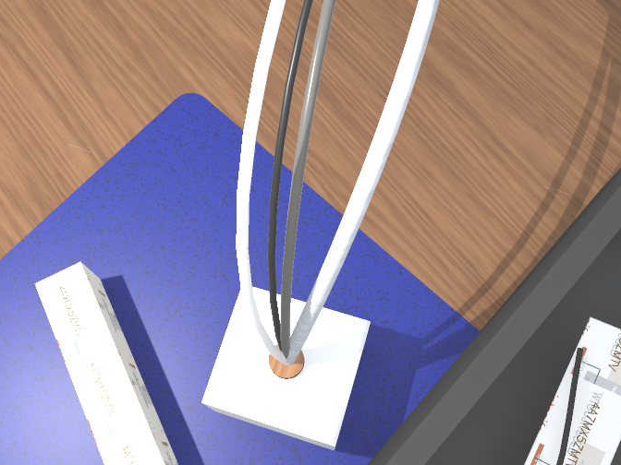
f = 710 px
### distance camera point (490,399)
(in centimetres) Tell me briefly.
About 49.2 centimeters.

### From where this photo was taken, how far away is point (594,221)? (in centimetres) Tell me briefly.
The camera is 30.4 centimeters from point (594,221).

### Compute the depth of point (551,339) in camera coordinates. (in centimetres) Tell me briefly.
I'd estimate 50.5 centimeters.

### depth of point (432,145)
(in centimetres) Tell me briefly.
About 56.0 centimeters from the camera.

